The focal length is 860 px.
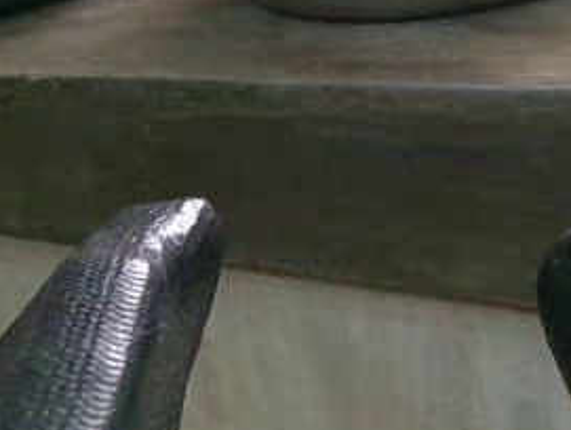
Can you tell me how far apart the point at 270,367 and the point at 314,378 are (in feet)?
0.072

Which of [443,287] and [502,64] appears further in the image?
[443,287]

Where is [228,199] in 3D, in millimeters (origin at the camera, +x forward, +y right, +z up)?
(308, -20, 6)

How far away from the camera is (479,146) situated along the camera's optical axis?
0.251 meters

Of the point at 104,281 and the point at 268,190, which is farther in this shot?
the point at 268,190

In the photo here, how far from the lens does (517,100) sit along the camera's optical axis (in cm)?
23.9

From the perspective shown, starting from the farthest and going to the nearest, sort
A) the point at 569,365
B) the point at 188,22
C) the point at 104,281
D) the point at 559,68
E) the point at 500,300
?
the point at 188,22
the point at 500,300
the point at 559,68
the point at 569,365
the point at 104,281

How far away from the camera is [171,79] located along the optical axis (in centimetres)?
29.2

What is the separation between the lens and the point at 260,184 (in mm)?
297

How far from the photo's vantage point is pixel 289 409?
402 millimetres

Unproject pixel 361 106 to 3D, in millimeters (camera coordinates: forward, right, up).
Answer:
(263, 24, 34)

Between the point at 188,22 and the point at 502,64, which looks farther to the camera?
the point at 188,22

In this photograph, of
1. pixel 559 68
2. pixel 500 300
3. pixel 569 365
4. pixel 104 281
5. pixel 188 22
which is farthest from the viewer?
pixel 188 22

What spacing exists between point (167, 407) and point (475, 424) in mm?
295

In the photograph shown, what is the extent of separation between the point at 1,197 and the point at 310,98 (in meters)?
0.164

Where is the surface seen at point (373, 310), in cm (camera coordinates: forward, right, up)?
(34.3, 3.6, -3.8)

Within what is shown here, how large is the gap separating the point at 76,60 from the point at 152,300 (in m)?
0.271

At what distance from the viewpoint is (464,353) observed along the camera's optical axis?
33.4cm

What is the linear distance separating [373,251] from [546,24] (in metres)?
0.095

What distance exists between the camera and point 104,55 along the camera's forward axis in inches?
12.94

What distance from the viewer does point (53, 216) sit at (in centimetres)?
35.8

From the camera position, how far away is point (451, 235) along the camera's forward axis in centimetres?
27.3

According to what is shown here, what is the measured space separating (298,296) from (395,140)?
0.113m
